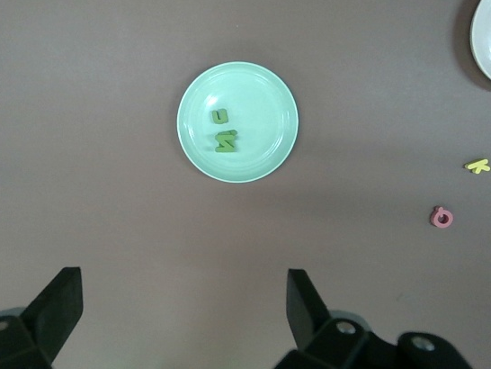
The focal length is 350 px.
- Determine the physical width of the green plate.
- 20 centimeters
- How far away from the viewer does the green plate sit?
- 59 centimeters
